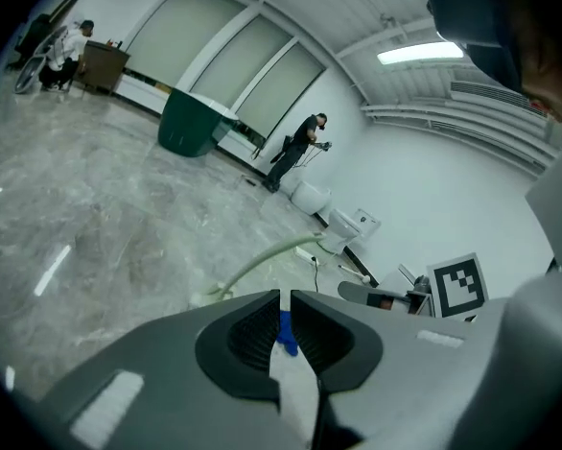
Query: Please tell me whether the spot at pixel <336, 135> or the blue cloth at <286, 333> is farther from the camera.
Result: The spot at pixel <336, 135>.
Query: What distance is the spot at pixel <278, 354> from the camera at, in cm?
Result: 38.2 cm.
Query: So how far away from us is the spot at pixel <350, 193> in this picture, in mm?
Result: 2426 mm.
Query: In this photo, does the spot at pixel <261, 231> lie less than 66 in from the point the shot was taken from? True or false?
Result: True.
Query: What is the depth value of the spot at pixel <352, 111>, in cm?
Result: 232.1 cm.
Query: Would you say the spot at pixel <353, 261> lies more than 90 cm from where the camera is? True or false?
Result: True.
